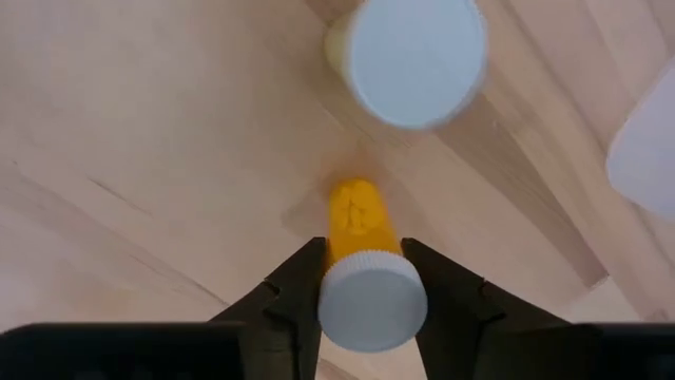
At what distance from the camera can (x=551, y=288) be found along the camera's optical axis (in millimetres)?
173

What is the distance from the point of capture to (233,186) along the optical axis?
132 mm

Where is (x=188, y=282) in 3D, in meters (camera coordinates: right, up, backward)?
(-0.063, -0.039, -0.146)

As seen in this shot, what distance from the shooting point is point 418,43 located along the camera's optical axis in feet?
0.20

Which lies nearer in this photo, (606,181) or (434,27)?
(434,27)

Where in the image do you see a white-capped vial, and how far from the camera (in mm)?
(406, 58), 62 mm

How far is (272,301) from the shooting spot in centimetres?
6.5

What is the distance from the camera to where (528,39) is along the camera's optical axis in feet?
0.40

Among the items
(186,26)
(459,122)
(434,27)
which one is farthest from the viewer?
(459,122)

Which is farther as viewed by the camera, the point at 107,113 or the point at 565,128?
the point at 565,128

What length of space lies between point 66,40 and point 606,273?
0.25m

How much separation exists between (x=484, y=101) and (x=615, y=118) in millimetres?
59

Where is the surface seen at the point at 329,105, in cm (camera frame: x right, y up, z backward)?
(-0.2, 3.2, -12.4)

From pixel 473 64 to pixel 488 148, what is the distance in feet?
0.27

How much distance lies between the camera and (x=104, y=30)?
106 mm

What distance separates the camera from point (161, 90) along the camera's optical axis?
115 millimetres

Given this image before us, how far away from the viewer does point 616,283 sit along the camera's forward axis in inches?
6.98

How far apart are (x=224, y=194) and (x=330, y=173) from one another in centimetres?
4.2
